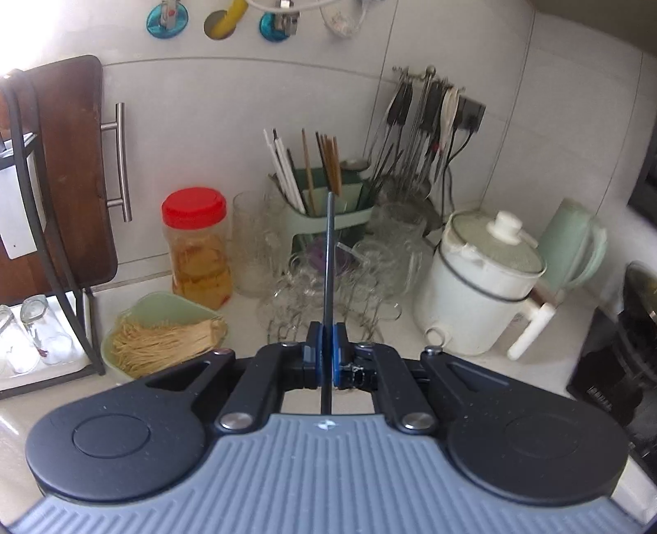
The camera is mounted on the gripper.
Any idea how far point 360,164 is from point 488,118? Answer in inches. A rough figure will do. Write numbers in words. twenty-one inches
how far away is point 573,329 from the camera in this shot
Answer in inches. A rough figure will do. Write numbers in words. twenty-two inches
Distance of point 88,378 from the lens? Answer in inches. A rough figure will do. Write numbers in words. twelve inches
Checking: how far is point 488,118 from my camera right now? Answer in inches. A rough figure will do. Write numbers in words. thirty inches
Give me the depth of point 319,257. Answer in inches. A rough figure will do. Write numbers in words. fifteen inches
